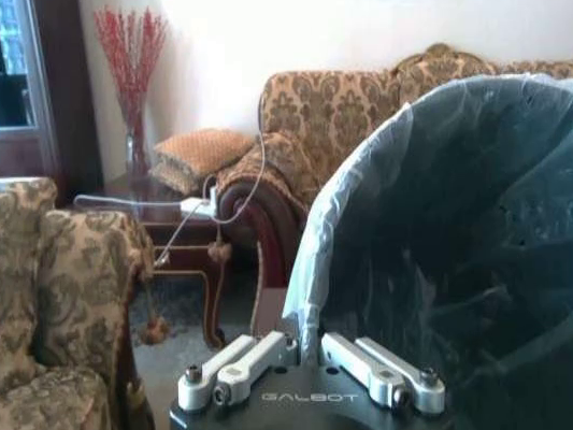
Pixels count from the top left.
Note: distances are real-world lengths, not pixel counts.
Going straight from the point at (539, 130) to the point at (168, 240) covers 4.8 ft.
Going straight from the point at (482, 124) to the point at (347, 144) covers 5.5 ft.
Going straight from the point at (478, 141) to the point at (156, 243) covers 4.8 ft.
Between the point at (539, 130) and the point at (168, 240), the object deeper in the scene is the point at (168, 240).
The photo places the point at (178, 32) at a depth of 7.1 ft.
